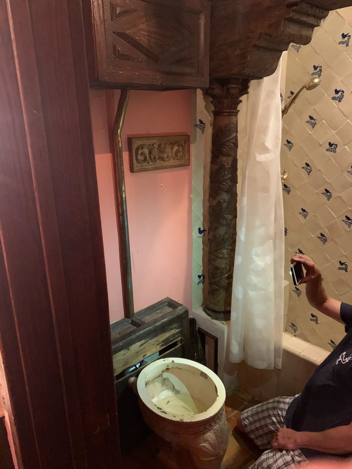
Guess how far the carved floral column shaft at pixel (223,194) is from the lens.
A) 2.44 m
B) 5.00 m
Answer: A
Compute the depth of the brass pipe at pixel (122,206) in camera coordinates.
A) 2.25 m
B) 1.21 m
Answer: A
Would the distressed wooden panel at pixel (149,333) be more than 1 m from the camera in this shot?
A) No
B) Yes
Answer: B
Please report how much more distance separates the camera from pixel (187,214) than from pixel (254,151).
A) 0.74 m
B) 0.36 m
Answer: B
I want the one farther from the camera, pixel (290,33) or the white shower curtain at pixel (260,236).
A) pixel (290,33)
B) the white shower curtain at pixel (260,236)
Answer: B
Checking: how far is pixel (217,139) from my camera right now?
A) 4.89 m
B) 2.35 m
C) 1.13 m
D) 10.17 m
Answer: B
How far apart are the distressed wooden panel at pixel (149,333) and the brass pipe at pixel (122,206) in real space, point to point?
A) 0.67 m
B) 0.46 m
Answer: A
